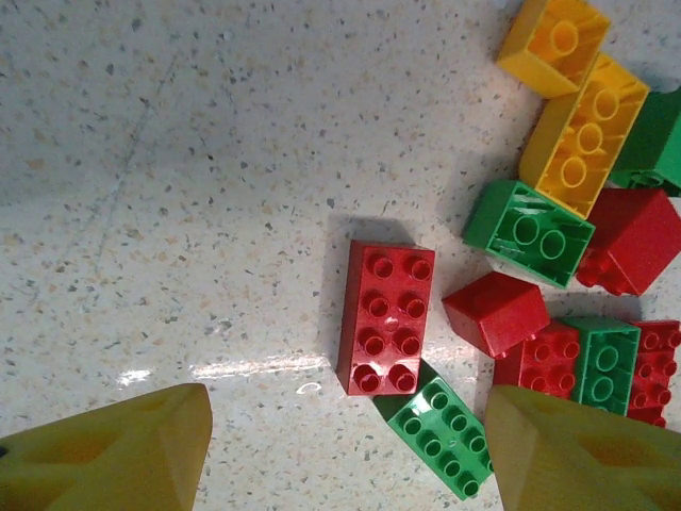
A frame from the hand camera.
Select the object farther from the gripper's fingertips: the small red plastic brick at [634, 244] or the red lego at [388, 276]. the small red plastic brick
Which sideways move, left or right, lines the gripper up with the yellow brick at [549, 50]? right
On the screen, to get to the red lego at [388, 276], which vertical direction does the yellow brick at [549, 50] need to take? down
